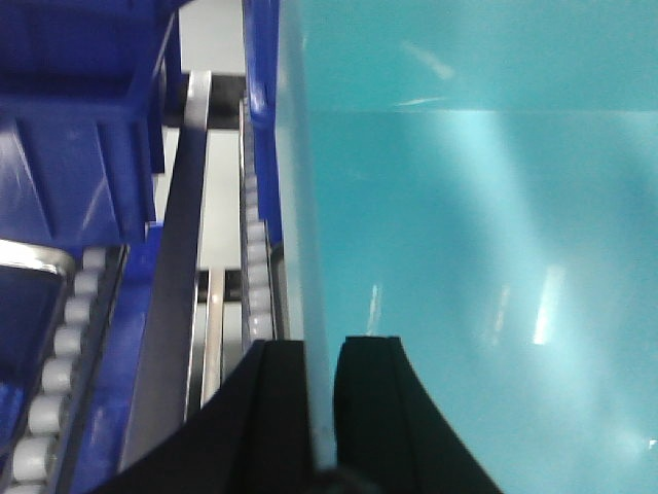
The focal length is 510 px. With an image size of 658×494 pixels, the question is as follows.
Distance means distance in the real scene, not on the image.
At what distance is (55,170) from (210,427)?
1.554 ft

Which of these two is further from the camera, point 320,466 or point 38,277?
point 38,277

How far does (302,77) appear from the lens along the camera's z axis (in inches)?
6.56

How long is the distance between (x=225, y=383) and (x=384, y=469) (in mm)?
35

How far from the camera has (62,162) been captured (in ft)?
1.58

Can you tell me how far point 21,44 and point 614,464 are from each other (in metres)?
0.58

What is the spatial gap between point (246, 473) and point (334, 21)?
8.61 inches

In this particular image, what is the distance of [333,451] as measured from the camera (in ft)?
0.26

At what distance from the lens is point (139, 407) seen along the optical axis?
0.39 meters

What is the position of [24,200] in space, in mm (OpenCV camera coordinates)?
(-284, -22, 496)

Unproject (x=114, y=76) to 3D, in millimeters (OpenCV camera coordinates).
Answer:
(-213, -154, 537)

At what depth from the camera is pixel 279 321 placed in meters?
0.52

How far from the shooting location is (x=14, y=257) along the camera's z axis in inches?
21.09

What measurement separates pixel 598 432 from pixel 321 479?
0.17 metres

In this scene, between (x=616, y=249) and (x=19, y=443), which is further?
(x=19, y=443)

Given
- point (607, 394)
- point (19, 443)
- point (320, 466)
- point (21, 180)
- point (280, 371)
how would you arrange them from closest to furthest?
point (320, 466)
point (280, 371)
point (607, 394)
point (19, 443)
point (21, 180)

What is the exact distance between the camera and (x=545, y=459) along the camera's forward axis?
19.7cm

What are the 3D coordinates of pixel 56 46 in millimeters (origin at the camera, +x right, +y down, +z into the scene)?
(-264, -178, 517)

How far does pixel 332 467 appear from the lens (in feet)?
0.25

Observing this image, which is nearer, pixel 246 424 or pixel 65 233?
pixel 246 424

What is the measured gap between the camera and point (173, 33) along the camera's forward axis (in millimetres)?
678

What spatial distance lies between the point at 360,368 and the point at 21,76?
54.5 centimetres

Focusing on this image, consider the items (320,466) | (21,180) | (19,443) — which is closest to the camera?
(320,466)
